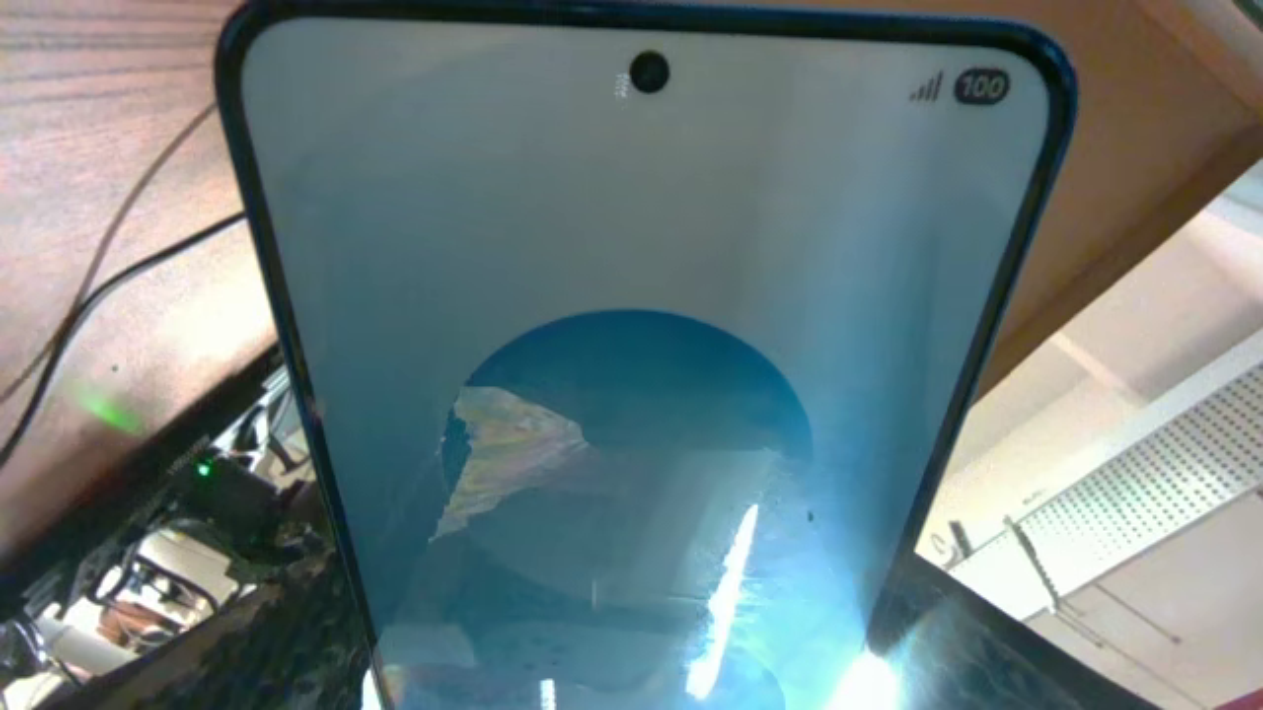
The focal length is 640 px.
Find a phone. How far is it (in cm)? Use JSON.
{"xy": [642, 225], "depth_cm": 6.7}
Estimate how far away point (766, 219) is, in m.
0.066
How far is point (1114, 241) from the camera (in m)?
0.846
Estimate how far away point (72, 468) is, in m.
0.377
